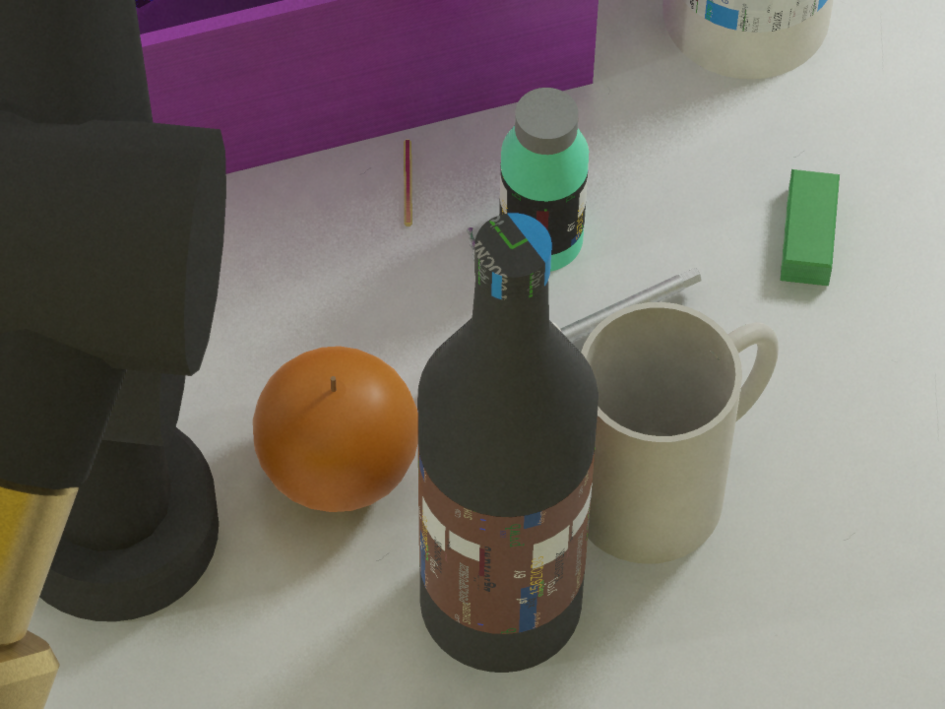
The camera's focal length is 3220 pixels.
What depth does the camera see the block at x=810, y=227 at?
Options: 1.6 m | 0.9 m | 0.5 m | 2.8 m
1.6 m
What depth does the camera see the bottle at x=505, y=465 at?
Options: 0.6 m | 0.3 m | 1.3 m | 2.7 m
1.3 m
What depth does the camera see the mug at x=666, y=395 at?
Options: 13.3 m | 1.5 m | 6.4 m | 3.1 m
1.5 m
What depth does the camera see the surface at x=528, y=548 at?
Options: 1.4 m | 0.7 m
1.4 m
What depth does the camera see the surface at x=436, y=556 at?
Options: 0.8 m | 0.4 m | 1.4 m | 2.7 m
1.4 m
